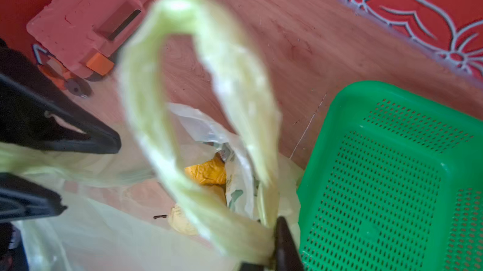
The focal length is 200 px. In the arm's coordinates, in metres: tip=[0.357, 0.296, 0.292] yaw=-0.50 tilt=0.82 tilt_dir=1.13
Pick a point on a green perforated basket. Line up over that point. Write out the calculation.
Green perforated basket: at (418, 191)
Going straight down, the gripper lands at: (272, 229)
Gap right in the picture ≈ 0.228 m
Gap up in the picture ≈ 0.020 m
Picture right, in the arm's axes = (cos(yaw), sin(yaw)) = (cos(-0.50), sin(-0.50)) = (0.878, -0.479)
Picture up, in the arm's axes = (-sin(yaw), cos(yaw)) = (0.479, 0.878)
Move = gap right * picture right + gap up * picture up = 0.228 * (0.878, -0.479) + 0.020 * (0.479, 0.878) = (0.210, -0.092) m
New position = tip + move = (0.357, 0.296) + (0.210, -0.092) = (0.567, 0.204) m
Length of the move = sqrt(0.210^2 + (-0.092)^2) = 0.229 m
Already lined up (within 0.02 m)? 0.229 >= 0.02, so no
